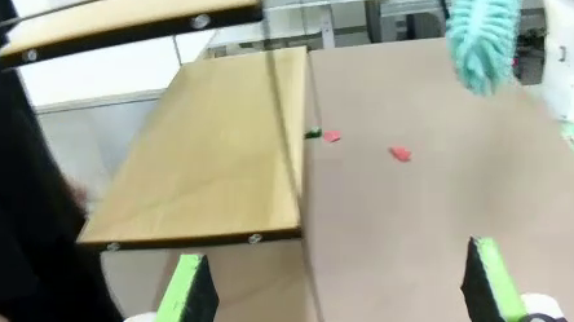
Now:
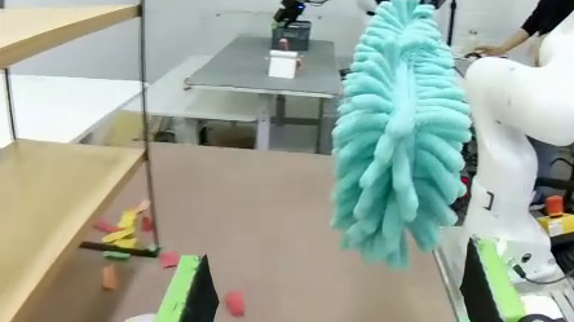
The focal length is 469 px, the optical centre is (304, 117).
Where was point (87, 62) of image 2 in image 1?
hidden
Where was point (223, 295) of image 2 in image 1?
[388, 152]
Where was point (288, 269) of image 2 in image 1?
[429, 125]
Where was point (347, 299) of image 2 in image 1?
[482, 137]
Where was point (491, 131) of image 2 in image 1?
out of view
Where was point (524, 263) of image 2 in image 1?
out of view
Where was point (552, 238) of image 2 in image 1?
out of view
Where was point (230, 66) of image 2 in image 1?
out of view
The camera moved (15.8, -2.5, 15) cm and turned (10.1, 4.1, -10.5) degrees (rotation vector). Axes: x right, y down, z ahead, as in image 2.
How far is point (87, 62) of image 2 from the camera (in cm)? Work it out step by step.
Same point in image 1: hidden, so can't triangulate
Depth by eye ≈ 232.4 cm
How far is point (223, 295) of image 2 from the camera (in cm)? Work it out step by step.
Same point in image 1: (388, 152)
Lens distortion: too large to triangulate
Depth by eye ≈ 55.1 cm
